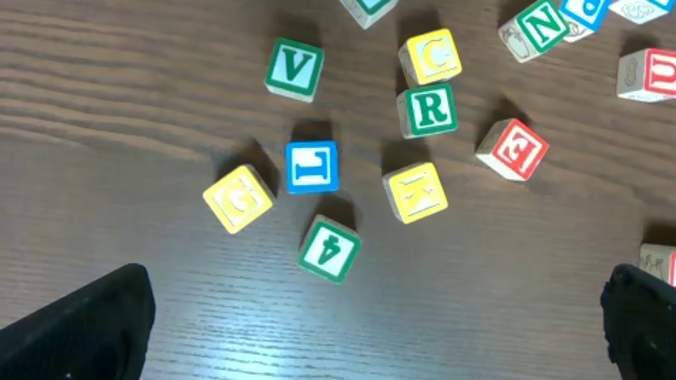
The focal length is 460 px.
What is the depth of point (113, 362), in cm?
8.6
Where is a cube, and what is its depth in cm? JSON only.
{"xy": [238, 198], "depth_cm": 27.1}
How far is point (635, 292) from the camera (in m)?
0.08
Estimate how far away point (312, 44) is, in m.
0.31
